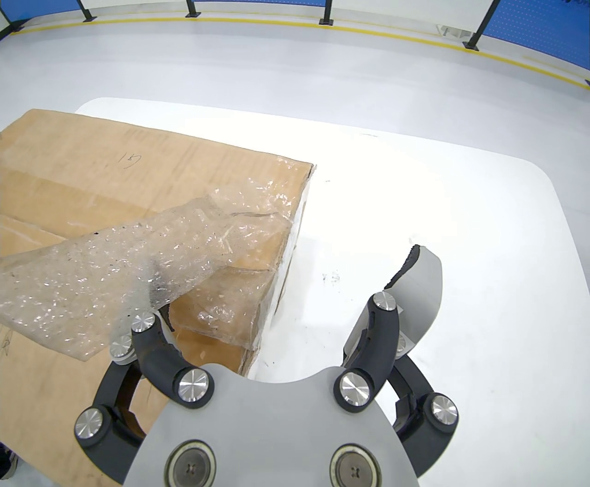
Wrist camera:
Q: Estimate depth: the point at (448, 330). (Unit: millimetres)
A: Approximately 271mm
Q: camera to the point at (415, 141) distance pls
(Unit: millimetres)
A: Approximately 405mm
Q: What depth would a depth sensor at the camera report for the point at (396, 195) in millimetres?
A: Approximately 358mm
Q: Give me the range from the camera to the point at (451, 98). (Unit: millimetres)
A: Approximately 1549mm
Q: From the camera, how far is the point at (87, 15) in millimetres?
A: Approximately 2214mm
Q: What's the range from the camera to the point at (132, 190) in millimetres?
A: Approximately 168mm
Q: How far away from the viewer does the point at (59, 224) sit in millimetres?
A: Approximately 155mm
Q: Report the point-to-point distance between the point at (415, 141) and the point at (448, 330). (Unit: millimetres)
A: Approximately 337mm
